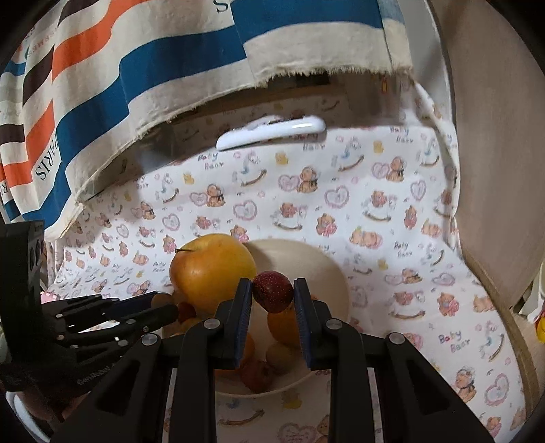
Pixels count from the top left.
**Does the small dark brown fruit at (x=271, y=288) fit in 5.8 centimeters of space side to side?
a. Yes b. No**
a.

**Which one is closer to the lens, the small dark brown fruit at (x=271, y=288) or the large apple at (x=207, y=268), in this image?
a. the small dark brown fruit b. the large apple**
a.

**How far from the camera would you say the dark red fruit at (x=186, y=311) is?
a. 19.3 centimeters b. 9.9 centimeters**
a.

